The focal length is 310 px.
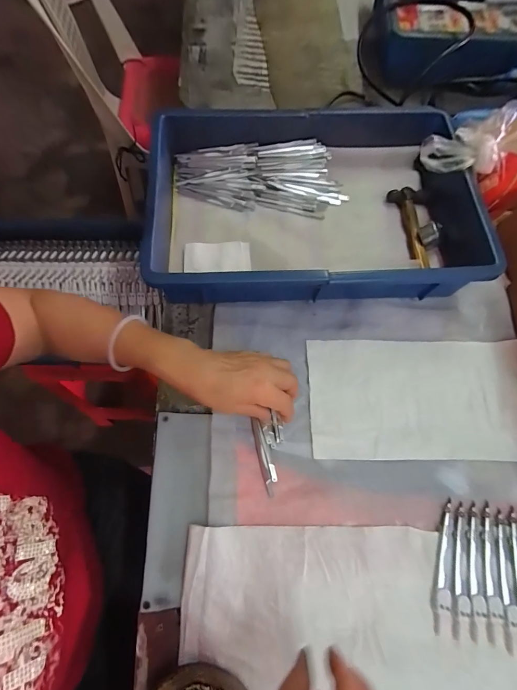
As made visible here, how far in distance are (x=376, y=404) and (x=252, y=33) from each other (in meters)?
0.776

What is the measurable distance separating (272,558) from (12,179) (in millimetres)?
2058

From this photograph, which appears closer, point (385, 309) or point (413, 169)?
point (385, 309)

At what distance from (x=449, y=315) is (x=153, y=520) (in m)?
0.463

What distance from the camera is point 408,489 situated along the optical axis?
13.65 inches

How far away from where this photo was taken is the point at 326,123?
0.490 m

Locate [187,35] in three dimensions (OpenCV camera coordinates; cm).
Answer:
(-14.8, -60.3, 66.6)

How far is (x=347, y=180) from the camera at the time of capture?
52.5 cm

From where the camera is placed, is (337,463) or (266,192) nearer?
(337,463)

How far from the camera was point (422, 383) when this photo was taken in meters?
0.404

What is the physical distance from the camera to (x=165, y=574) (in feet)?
0.948

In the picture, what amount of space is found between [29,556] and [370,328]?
0.430 m

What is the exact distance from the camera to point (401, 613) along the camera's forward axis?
301 millimetres

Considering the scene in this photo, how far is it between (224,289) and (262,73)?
0.526 meters

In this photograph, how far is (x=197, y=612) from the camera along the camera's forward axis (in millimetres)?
273

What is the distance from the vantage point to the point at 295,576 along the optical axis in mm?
302

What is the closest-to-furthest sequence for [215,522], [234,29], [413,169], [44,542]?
[44,542] → [215,522] → [413,169] → [234,29]

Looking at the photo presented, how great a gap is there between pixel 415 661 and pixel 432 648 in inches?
0.87

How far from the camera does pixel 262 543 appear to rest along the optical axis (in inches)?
12.12

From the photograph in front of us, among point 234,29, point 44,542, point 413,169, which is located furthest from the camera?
point 234,29

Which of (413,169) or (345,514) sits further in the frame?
(413,169)

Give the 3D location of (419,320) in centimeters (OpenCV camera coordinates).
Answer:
(21.6, -2.7, 43.8)

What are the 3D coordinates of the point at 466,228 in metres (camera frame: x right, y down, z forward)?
(0.274, -0.148, 0.446)
